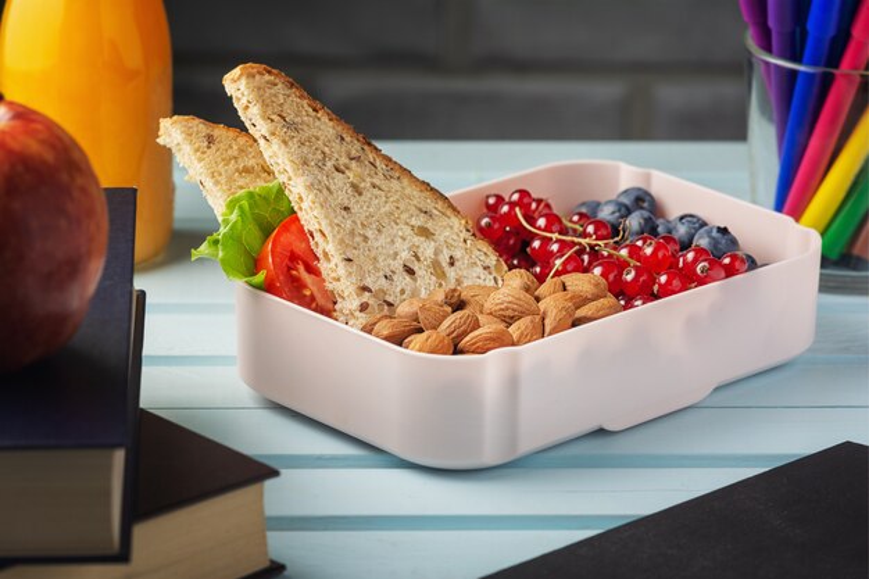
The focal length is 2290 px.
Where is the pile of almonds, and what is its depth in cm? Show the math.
Position in the image: (493, 314)
Opposite edges: (363, 331), (612, 297)
Size in pixels = √((612 - 363)² + (331 - 297)²) = 251 px
Actual size ≈ 8.1 cm
Depth = focal length · actual size / size in pixels = 2290 · 8.1 / 251 = 73.9 cm
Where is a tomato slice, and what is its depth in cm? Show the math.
Position in the image: (293, 268)
Opposite edges: (275, 229), (318, 313)
Size in pixels = √((318 - 275)² + (313 - 229)²) = 94 px
Actual size ≈ 3.2 cm
Depth = focal length · actual size / size in pixels = 2290 · 3.2 / 94 = 78.0 cm
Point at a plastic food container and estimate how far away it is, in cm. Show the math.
Position in the image: (549, 365)
Opposite edges: (270, 399), (815, 286)
Size in pixels = √((815 - 270)² + (399 - 286)²) = 557 px
Actual size ≈ 18.0 cm
Depth = focal length · actual size / size in pixels = 2290 · 18.0 / 557 = 74.0 cm
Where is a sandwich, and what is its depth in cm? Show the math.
Position in the image: (322, 206)
Opposite edges: (172, 117), (497, 283)
Size in pixels = √((497 - 172)² + (283 - 117)²) = 365 px
Actual size ≈ 12.7 cm
Depth = focal length · actual size / size in pixels = 2290 · 12.7 / 365 = 79.7 cm
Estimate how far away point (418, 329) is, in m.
0.735
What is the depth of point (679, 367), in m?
0.758
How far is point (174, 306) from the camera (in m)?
0.879
